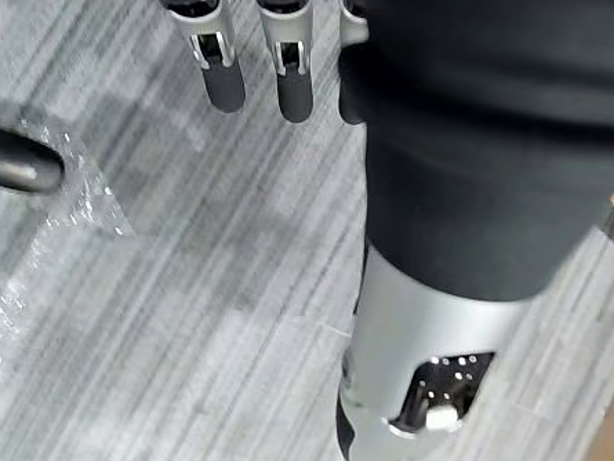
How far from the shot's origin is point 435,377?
0.438 feet

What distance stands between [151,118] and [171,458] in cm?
54.4

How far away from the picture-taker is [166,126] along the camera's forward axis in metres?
0.623

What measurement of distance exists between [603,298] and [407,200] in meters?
1.165

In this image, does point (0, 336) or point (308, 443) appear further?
point (308, 443)

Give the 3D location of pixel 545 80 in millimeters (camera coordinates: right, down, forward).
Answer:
(40, -25, 66)

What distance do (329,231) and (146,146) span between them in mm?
309

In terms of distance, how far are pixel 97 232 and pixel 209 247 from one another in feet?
0.499

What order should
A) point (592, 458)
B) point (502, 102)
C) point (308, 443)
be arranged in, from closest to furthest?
point (502, 102) → point (308, 443) → point (592, 458)

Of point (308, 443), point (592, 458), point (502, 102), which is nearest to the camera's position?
point (502, 102)

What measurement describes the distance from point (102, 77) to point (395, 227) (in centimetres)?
60.4

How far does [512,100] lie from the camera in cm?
7.0

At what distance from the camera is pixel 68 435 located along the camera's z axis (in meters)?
0.665

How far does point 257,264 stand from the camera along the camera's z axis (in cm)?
70.7

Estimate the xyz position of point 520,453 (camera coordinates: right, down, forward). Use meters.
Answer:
(0.519, 0.539, 0.992)

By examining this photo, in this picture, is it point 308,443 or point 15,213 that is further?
point 308,443

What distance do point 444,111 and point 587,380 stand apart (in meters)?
1.261

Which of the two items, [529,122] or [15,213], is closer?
[529,122]

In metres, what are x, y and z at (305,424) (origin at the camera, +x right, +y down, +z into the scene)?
(-0.001, 0.357, 0.790)

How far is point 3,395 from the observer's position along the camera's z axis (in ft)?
2.051

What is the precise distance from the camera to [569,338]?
0.971m

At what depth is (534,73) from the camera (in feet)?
0.215

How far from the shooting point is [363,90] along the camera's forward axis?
0.284 ft
